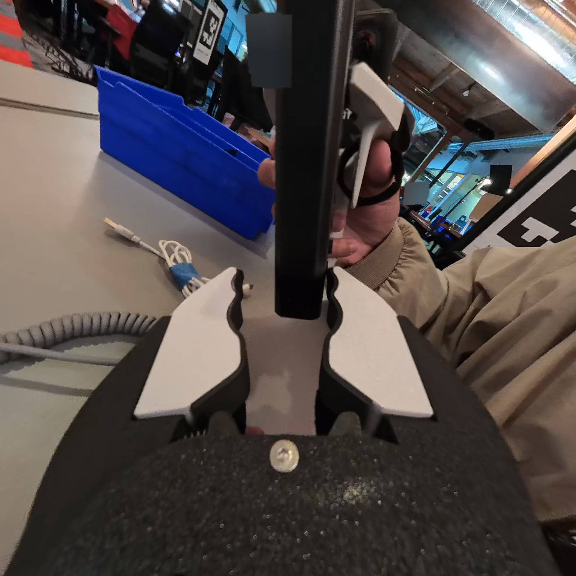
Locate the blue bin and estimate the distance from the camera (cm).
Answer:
(174,162), 35.1 cm

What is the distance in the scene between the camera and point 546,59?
2.492 m

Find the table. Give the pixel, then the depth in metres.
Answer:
[46,193], 0.247 metres

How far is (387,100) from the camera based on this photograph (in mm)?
114

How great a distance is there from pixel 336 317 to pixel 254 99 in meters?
2.178

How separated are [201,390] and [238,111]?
2177 mm

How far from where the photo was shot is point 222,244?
0.350m

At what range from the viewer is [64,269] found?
195mm

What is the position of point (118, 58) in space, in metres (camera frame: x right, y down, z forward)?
(-1.459, -1.973, 2.082)

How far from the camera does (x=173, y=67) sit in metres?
2.421

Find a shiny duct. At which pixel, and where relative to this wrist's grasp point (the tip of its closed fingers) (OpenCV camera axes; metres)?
(526, 40), offset (2.427, -2.501, 2.310)

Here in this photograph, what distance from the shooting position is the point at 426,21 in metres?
2.875

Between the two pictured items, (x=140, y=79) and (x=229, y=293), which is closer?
(x=229, y=293)

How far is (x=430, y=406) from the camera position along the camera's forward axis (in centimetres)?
6.2

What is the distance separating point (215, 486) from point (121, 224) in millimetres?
303

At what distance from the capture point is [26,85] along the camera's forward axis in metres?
0.402

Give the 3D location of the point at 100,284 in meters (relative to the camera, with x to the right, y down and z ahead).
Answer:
(-0.157, -0.003, 0.202)

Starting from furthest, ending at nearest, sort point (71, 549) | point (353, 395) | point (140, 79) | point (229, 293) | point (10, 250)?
point (140, 79), point (10, 250), point (229, 293), point (353, 395), point (71, 549)

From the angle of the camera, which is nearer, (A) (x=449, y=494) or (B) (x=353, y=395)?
(A) (x=449, y=494)

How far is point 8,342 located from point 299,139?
0.185 m
